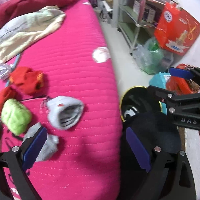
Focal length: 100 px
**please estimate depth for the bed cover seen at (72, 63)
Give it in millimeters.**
256 mm

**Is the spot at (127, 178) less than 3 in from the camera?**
no

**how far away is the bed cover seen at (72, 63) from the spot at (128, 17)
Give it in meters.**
1.125 m

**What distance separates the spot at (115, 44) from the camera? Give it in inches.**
37.1 in

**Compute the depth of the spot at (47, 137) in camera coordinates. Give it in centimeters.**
15.6 cm

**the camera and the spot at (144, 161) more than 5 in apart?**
no

